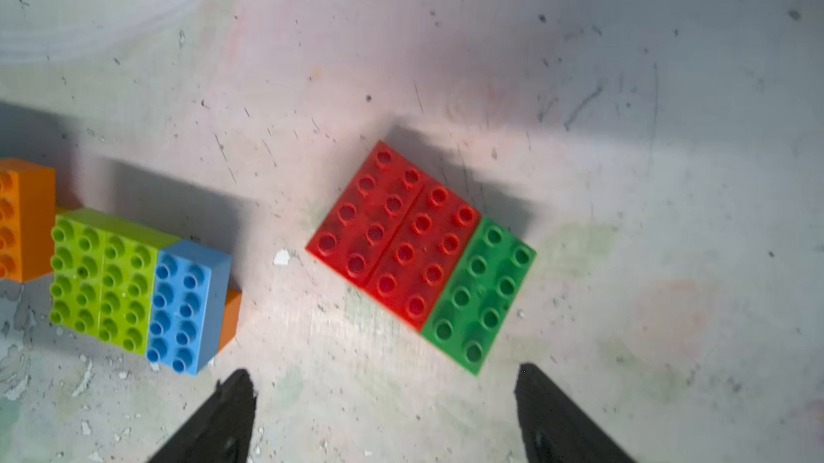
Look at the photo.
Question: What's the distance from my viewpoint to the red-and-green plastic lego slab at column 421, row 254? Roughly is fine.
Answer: 164 millimeters

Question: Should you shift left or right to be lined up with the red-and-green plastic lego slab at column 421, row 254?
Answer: Right

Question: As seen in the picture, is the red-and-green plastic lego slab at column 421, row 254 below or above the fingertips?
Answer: Above

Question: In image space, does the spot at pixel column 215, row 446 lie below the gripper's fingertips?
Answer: Yes

